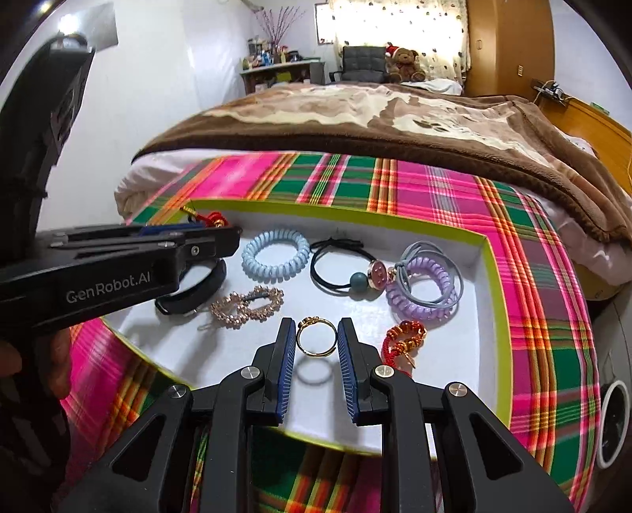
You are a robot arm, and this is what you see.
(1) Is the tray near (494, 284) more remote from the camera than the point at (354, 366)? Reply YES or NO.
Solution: YES
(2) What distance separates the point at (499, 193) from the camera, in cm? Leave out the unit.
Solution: 23.7
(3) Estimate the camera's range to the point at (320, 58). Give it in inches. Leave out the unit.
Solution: 71.3
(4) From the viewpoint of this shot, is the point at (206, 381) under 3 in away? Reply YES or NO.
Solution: NO
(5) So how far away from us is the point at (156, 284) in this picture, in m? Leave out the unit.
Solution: 0.068
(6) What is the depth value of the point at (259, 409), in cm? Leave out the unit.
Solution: 6.6
